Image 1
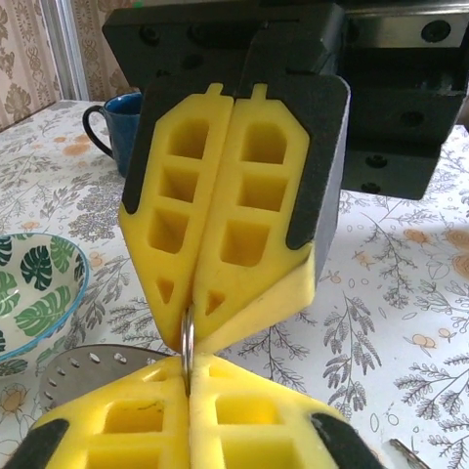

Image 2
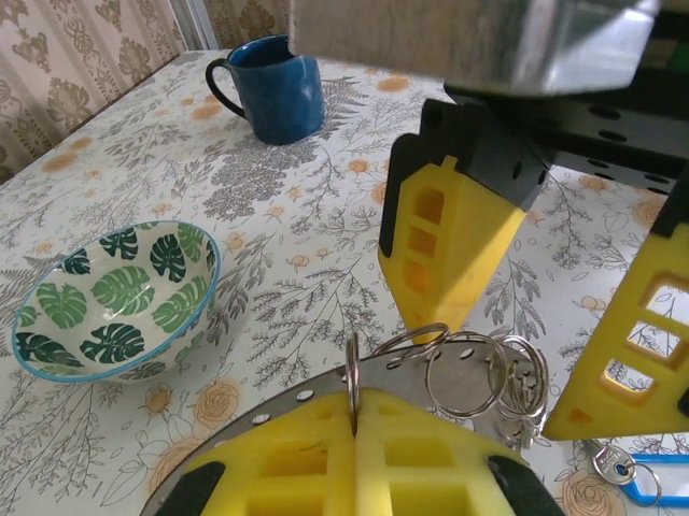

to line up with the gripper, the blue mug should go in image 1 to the right.
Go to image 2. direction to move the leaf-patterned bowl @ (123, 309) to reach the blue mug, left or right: right
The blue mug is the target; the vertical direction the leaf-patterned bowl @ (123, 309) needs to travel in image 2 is up.
